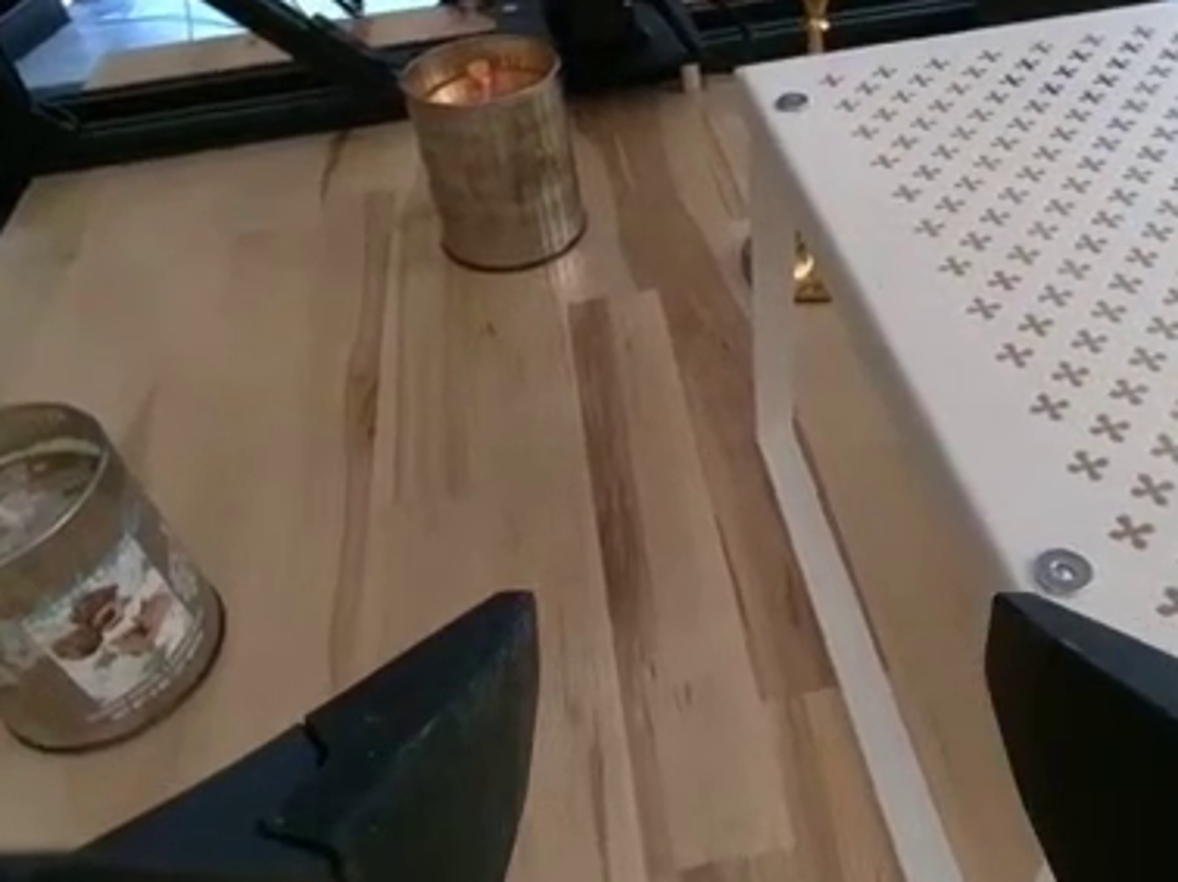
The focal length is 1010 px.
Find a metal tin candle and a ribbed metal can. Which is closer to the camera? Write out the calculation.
Metal tin candle: pixel (4, 546), depth ≈ 30.3 cm
Ribbed metal can: pixel (484, 82), depth ≈ 49.5 cm
Comparison: 30.3 < 49.5
Answer: metal tin candle
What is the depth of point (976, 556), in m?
0.174
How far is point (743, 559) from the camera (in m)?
0.369
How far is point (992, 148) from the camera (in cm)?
26.0
